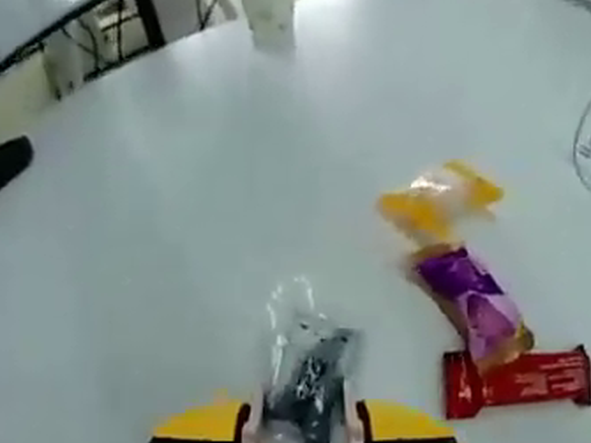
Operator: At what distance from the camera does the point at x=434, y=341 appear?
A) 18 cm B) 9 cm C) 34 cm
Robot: A
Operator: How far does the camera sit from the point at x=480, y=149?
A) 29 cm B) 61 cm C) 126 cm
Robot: A
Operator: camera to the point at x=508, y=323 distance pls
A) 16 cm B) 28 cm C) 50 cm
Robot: A
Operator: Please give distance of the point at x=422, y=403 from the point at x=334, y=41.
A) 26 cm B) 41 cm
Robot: B
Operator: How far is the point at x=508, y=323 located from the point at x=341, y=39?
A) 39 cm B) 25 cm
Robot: A
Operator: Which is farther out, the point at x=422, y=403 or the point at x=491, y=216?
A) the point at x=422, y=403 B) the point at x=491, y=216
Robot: B
